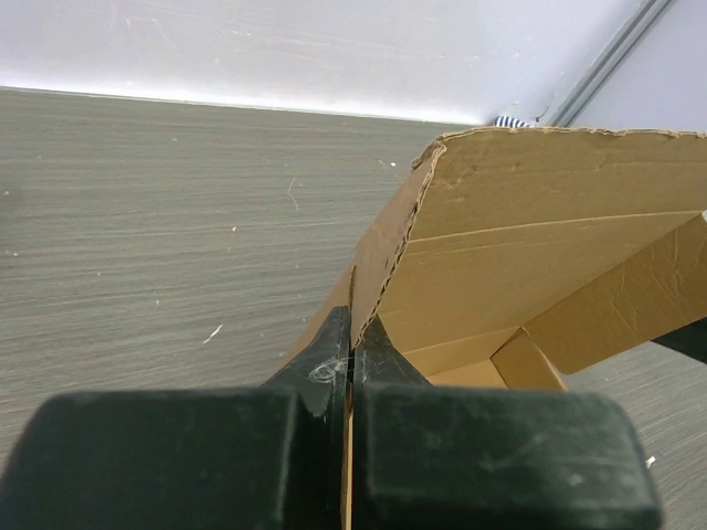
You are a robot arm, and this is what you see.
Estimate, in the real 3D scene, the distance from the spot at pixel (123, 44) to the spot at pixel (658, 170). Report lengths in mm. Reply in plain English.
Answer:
It's about 539 mm.
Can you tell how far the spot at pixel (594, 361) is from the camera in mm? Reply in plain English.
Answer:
Looks like 338 mm.
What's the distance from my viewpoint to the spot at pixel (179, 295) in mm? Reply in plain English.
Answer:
382 mm from the camera.
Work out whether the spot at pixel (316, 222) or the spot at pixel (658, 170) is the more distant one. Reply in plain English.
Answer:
The spot at pixel (316, 222).
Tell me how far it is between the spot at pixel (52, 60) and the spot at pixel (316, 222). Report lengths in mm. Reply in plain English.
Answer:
Roughly 343 mm.
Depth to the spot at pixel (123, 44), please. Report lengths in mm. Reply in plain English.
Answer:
485 mm from the camera.
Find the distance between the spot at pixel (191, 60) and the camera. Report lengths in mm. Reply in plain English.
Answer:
Maybe 525 mm.
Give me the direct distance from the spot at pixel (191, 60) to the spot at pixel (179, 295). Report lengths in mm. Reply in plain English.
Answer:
The distance is about 317 mm.
